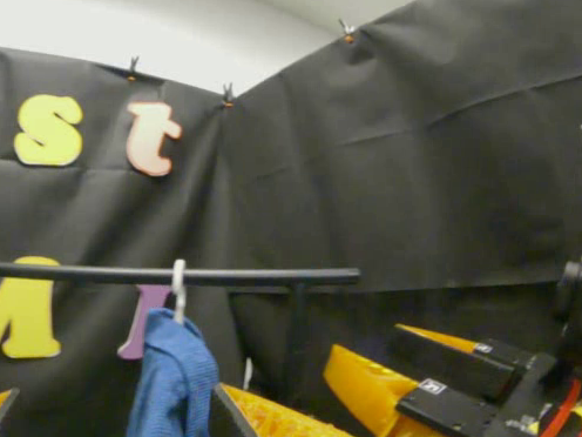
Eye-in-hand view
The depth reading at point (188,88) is 112.9 cm.
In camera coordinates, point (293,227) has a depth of 97.1 cm.
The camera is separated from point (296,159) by 98.1 cm.
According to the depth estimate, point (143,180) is 96.7 cm from the camera.
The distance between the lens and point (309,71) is 94.8 cm.
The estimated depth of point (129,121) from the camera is 95.3 cm.
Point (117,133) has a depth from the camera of 92.3 cm.
